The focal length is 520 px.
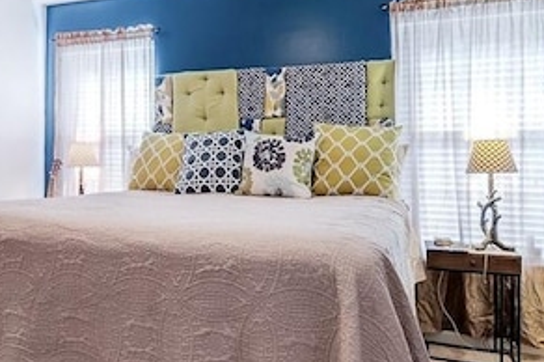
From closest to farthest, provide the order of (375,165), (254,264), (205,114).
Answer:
(254,264) < (375,165) < (205,114)

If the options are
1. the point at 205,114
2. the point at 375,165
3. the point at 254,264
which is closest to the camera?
the point at 254,264

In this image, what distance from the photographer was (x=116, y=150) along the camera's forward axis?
13.4ft

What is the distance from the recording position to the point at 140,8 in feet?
13.3

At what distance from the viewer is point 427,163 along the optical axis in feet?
11.4

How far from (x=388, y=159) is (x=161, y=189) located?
1.36 metres

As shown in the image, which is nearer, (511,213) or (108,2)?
(511,213)

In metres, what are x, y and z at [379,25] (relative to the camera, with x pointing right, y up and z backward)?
(0.67, 1.02, -3.58)

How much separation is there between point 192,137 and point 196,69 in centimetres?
85

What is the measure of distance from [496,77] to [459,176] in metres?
0.62

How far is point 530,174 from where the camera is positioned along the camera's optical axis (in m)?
3.31

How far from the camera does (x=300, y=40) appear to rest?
3724 millimetres

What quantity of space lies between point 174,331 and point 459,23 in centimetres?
277

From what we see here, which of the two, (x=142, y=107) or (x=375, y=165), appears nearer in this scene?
(x=375, y=165)

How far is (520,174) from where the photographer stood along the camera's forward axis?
10.9 feet

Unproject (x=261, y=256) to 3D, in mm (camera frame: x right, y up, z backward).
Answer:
(-37, -204, -1400)

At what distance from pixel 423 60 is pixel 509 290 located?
1473mm

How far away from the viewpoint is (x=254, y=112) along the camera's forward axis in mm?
3625

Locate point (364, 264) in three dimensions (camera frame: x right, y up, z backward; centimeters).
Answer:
(22, -21, -133)

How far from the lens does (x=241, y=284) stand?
4.59 feet

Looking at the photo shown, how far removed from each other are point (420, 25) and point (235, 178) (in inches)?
61.1

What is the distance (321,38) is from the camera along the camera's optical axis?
3684 mm

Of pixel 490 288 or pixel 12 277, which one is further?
pixel 490 288
